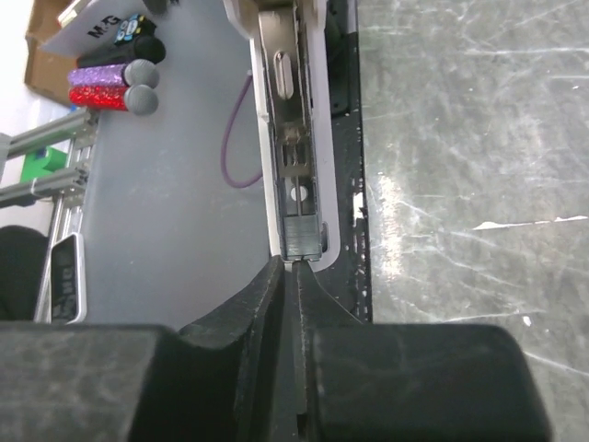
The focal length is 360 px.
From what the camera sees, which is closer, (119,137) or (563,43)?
(563,43)

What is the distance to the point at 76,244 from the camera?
23.29 inches

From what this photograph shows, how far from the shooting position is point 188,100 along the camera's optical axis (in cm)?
57.0

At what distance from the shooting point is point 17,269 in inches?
30.97

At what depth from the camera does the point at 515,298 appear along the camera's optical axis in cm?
31.2

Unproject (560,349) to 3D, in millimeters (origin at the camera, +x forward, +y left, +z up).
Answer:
(289, -209, -105)

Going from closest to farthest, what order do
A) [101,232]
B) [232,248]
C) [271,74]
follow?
[271,74], [232,248], [101,232]

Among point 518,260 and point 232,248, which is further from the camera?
point 232,248

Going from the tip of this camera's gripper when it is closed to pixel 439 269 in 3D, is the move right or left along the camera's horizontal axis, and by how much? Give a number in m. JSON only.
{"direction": "right", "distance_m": 0.138}

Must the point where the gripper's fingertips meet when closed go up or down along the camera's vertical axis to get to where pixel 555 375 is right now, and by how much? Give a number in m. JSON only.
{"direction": "down", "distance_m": 0.105}

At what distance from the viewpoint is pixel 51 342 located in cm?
3.3

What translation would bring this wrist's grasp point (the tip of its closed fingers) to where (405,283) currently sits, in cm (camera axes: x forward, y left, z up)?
(20.7, -10.8, -4.5)

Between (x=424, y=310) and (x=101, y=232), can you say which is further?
(x=101, y=232)

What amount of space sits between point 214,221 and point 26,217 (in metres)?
0.76

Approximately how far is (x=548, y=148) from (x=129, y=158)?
58.3 cm

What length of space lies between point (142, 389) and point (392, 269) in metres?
0.35

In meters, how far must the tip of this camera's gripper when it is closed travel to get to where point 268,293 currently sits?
0.04

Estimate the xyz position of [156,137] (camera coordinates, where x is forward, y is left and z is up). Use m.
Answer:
(0.581, 0.233, 0.131)

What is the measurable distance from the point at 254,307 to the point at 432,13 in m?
0.45

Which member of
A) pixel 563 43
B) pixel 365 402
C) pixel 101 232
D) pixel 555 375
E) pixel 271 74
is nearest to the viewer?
pixel 365 402

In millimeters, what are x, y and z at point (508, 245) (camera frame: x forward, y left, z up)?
(325, -187, -24)

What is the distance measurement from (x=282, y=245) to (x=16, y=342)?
0.12 meters

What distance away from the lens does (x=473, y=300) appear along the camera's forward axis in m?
0.33

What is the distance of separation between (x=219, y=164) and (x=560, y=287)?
0.41 m

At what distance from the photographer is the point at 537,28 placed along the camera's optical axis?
14.30 inches

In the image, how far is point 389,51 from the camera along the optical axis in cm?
43.4

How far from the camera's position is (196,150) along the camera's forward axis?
53.2 cm
